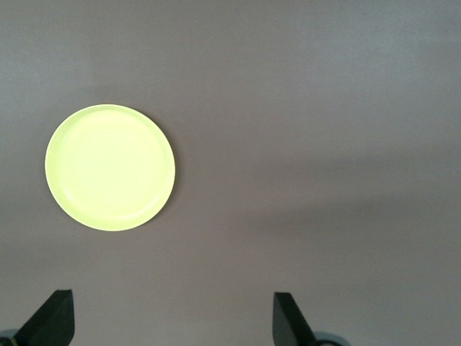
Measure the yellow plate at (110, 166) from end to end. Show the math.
Physical size ≈ 18.7 cm
Endpoints: (46, 151), (173, 183)
Apparent size = sqrt((173 - 46)^2 + (183 - 151)^2) = 131 px
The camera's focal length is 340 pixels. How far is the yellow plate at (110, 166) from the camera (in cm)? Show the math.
Distance from the camera = focal length * physical size / apparent size = 340 * 18.7 / 131 = 48.5 cm
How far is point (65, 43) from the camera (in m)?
0.468
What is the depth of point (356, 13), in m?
0.471
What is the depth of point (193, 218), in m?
0.524
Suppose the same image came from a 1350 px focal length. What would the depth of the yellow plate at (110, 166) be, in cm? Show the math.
Distance from the camera = focal length * physical size / apparent size = 1350 * 18.7 / 131 = 192.7 cm
